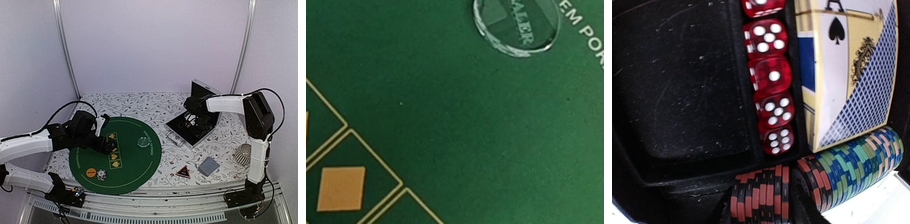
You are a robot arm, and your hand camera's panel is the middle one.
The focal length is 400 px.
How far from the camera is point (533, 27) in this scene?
25.3 cm

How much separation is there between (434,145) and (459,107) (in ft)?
0.091

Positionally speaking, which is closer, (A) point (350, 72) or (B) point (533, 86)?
(A) point (350, 72)

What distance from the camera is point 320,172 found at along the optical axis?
20.7cm

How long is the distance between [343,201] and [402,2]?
0.127m

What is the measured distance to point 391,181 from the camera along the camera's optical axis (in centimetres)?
21.4

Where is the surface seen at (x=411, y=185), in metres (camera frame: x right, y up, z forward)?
(-0.024, -0.040, 0.215)

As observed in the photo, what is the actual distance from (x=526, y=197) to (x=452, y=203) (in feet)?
0.146

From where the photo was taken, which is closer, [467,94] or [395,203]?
[395,203]

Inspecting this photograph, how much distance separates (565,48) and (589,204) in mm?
103

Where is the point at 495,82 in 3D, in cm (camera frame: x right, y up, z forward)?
(2.5, 1.8, 24.1)

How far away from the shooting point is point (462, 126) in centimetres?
23.0

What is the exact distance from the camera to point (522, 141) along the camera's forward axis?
0.771 ft

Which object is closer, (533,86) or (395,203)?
(395,203)

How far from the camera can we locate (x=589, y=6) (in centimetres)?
27.3

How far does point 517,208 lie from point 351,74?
0.124 metres

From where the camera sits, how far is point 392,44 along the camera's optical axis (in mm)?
235

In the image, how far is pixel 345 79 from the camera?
223mm

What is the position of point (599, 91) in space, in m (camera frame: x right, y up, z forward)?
(0.098, 0.013, 0.256)

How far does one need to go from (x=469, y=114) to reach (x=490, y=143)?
0.021 m

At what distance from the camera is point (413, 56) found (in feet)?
0.772
